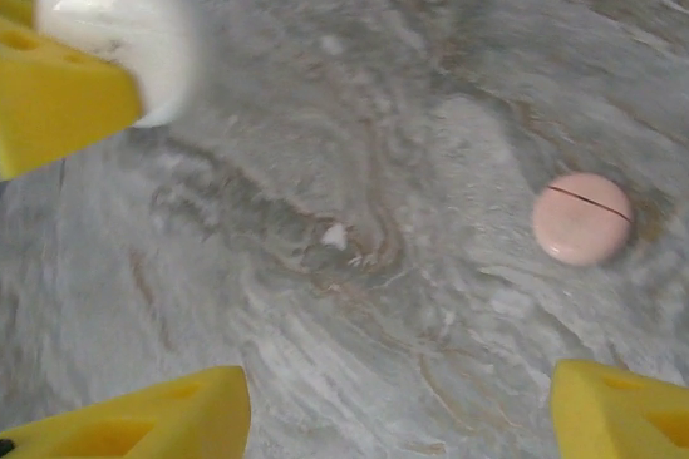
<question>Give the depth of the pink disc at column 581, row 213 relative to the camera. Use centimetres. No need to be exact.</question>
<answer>25 centimetres</answer>
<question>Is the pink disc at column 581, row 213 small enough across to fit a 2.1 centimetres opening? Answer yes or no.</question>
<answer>no</answer>
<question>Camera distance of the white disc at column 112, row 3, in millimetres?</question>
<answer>131 millimetres</answer>
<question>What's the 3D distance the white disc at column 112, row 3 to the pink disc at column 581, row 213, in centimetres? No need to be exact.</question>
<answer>22 centimetres</answer>
